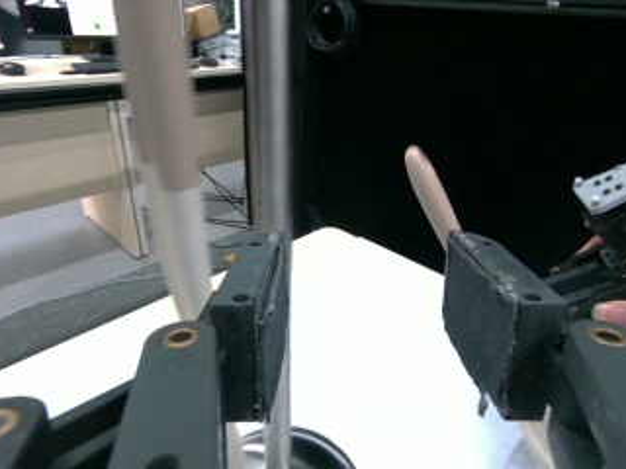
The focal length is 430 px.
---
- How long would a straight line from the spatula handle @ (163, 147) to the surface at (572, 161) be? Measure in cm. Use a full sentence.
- The distance separating the spatula handle @ (163, 147) and the surface at (572, 161) is roughly 112.8 cm.
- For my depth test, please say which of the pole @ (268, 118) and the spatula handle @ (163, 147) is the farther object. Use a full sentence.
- Of the pole @ (268, 118) and the spatula handle @ (163, 147), the more remote from the camera is the pole.
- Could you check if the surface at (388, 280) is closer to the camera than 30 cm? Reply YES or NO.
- NO
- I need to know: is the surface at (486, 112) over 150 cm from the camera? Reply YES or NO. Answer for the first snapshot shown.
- NO
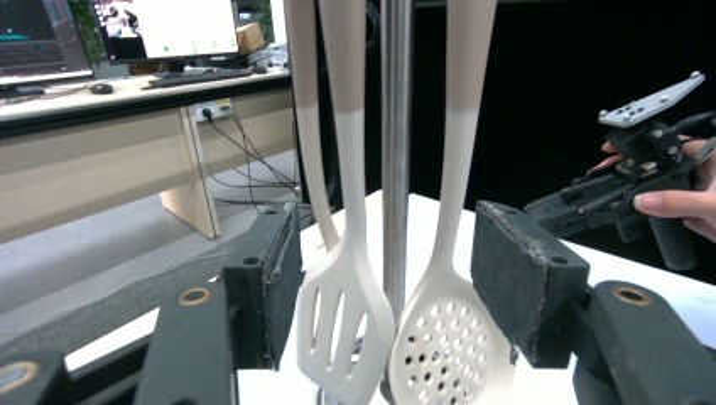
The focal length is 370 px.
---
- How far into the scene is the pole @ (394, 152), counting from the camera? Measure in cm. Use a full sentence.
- From the lens, the pole @ (394, 152) is about 23.0 cm away.
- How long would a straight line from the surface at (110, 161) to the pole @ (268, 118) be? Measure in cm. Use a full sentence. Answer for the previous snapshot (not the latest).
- Between the surface at (110, 161) and the pole @ (268, 118), the distance is 161.3 cm.
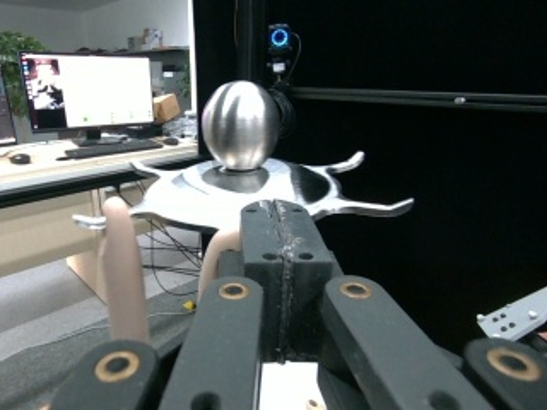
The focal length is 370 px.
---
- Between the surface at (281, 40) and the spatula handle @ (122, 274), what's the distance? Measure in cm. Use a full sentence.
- The direct distance between the surface at (281, 40) and the spatula handle @ (122, 274) works out to 128.9 cm.
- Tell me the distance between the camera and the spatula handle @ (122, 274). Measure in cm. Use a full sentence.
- The spatula handle @ (122, 274) is at a depth of 13.9 cm.
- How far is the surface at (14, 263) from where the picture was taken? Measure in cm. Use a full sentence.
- The camera sees the surface at (14, 263) at a depth of 139.2 cm.
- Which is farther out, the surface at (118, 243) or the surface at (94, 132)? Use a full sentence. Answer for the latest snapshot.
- Given the surface at (118, 243) and the surface at (94, 132), the farther one from the lens is the surface at (94, 132).
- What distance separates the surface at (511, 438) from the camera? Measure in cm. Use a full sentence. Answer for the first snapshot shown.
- From the look of it, the surface at (511, 438) is 37.5 cm from the camera.
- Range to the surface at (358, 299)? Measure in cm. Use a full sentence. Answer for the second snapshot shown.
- Along the camera's viewing axis, the surface at (358, 299) is 23.0 cm out.
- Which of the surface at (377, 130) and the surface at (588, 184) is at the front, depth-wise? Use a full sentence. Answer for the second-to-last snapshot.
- For the surface at (377, 130) versus the surface at (588, 184), closer to the camera is the surface at (588, 184).
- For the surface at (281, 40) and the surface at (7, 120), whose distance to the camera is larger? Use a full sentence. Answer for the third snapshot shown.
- Of the surface at (281, 40) and the surface at (7, 120), the more remote from the camera is the surface at (7, 120).
